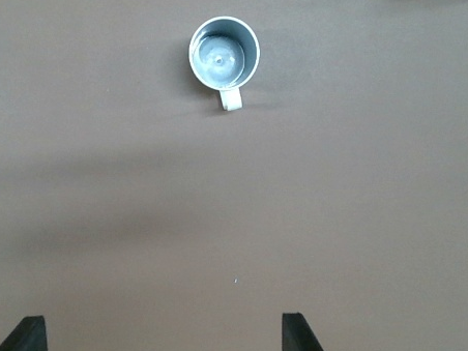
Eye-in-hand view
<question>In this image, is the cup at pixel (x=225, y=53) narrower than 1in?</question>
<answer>Nope.</answer>
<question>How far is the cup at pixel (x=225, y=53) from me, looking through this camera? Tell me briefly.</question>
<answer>Depth: 21.2in.</answer>
